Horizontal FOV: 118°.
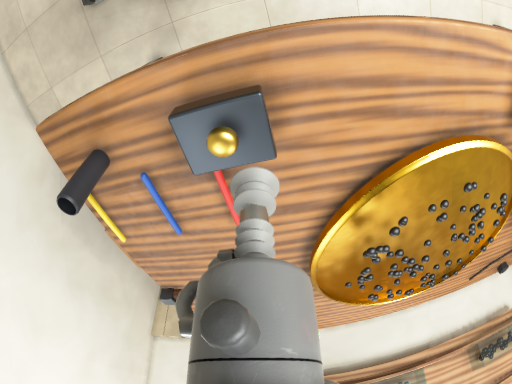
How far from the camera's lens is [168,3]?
2.617 feet

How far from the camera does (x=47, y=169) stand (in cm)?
119.6

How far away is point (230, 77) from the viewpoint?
37.8 centimetres

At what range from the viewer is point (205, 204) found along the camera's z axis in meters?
0.564

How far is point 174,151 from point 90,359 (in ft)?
5.451

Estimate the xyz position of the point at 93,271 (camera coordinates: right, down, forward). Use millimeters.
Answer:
(-1159, 567, 1454)

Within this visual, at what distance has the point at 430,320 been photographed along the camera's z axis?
1440 mm

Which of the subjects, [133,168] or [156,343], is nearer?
[133,168]

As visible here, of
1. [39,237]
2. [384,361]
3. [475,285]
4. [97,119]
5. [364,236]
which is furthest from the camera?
[475,285]

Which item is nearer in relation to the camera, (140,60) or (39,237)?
(140,60)

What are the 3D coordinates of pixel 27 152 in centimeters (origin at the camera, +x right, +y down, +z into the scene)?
(-137.1, -23.7, 103.7)

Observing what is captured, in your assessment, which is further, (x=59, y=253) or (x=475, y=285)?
(x=475, y=285)

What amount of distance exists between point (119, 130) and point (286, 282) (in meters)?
0.482

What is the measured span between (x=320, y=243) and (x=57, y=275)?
1524 millimetres

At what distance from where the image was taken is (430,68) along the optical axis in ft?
1.135

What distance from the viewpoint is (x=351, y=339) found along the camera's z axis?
155.9 centimetres

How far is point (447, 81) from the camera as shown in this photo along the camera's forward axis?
357 mm

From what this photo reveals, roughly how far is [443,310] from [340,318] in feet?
3.883

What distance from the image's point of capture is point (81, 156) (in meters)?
0.465

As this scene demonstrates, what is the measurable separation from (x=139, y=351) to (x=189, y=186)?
1.950 metres

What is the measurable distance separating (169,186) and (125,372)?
6.059ft

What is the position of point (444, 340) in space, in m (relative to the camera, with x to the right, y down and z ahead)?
(1.439, 1.133, 1.276)

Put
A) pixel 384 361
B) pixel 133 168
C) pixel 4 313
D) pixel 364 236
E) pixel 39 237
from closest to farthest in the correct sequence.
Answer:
pixel 133 168 < pixel 364 236 < pixel 4 313 < pixel 39 237 < pixel 384 361
